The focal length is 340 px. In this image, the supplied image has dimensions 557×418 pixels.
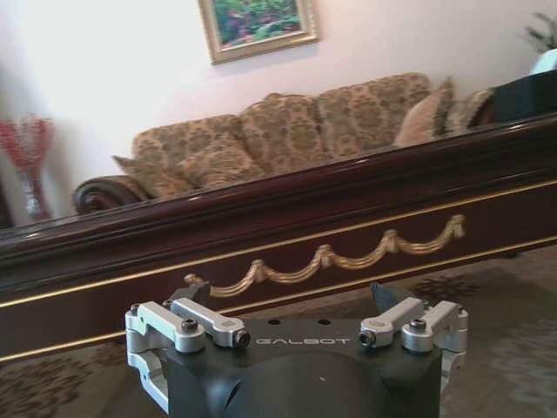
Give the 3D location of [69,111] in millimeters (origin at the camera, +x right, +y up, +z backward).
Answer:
(-1528, 744, -2522)

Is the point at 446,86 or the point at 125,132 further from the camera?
the point at 125,132

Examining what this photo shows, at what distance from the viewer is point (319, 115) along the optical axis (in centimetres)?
226.6

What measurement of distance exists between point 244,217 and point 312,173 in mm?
124

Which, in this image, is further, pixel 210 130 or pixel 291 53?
pixel 291 53

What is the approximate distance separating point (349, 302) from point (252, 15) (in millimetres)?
2175

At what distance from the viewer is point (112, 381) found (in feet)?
3.381

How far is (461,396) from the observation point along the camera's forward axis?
26.61 inches

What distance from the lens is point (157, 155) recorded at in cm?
225.3

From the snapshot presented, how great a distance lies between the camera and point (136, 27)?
96.53 inches

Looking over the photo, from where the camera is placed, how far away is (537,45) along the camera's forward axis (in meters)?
2.346

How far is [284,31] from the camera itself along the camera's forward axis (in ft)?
8.058

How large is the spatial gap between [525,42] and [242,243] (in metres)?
2.982

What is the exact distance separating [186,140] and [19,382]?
5.075 feet

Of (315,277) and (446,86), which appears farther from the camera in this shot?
(446,86)

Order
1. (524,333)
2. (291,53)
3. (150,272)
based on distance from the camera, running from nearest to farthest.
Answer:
(150,272), (524,333), (291,53)

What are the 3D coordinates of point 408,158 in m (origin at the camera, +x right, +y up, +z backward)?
(0.198, 0.079, -0.500)

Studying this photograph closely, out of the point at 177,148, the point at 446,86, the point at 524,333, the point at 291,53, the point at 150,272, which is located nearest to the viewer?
the point at 150,272

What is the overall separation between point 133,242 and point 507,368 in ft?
2.629

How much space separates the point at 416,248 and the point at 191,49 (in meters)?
2.439

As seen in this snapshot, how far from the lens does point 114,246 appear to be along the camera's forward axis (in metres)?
0.533

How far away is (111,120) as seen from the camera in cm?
253.0

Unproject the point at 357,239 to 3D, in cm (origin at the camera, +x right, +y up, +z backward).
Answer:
(13.2, -4.5, -54.2)
